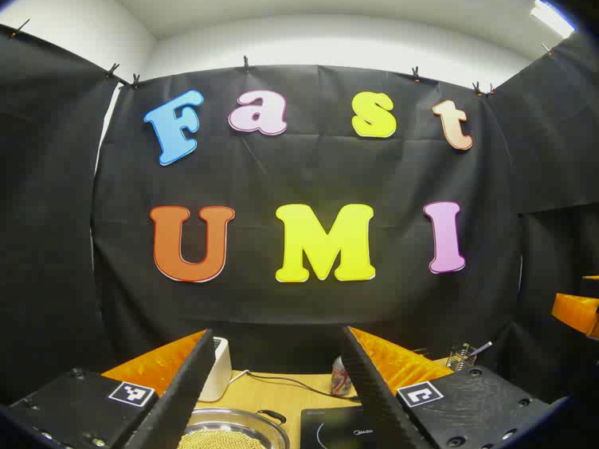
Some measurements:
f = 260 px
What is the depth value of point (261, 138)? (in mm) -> 849 mm
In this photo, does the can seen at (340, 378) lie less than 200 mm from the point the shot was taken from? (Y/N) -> N
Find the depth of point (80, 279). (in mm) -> 632 mm
